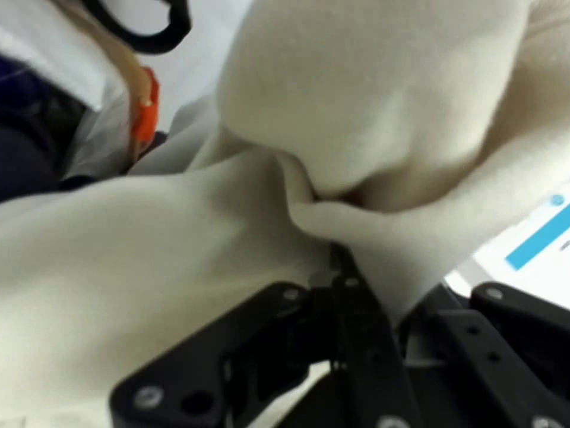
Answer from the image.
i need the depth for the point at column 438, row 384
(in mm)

90 millimetres

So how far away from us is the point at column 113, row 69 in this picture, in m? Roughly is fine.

0.29 metres

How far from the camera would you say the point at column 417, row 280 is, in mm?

111 millimetres

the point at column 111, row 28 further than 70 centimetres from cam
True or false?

false

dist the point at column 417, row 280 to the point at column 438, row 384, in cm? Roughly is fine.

3 centimetres

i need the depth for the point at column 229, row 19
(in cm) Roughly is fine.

51 centimetres

